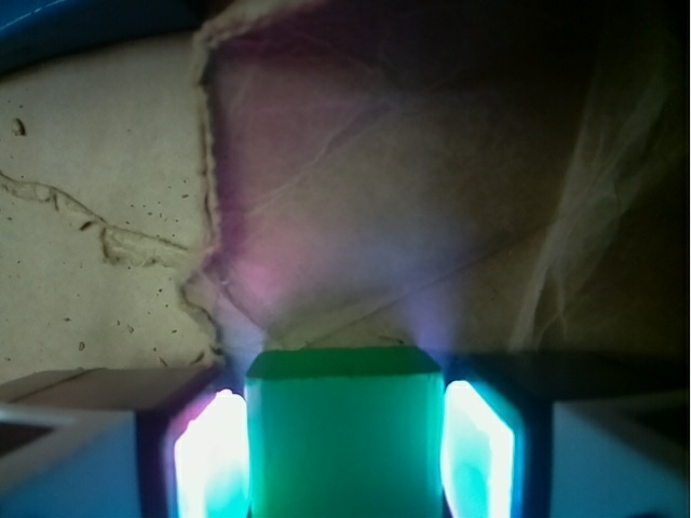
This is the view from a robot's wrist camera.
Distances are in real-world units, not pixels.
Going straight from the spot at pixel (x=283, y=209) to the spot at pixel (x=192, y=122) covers 2.3 centimetres.
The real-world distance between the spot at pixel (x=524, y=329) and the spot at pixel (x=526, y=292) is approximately 0.6 centimetres.
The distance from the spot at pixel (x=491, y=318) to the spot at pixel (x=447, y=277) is 1.1 centimetres.
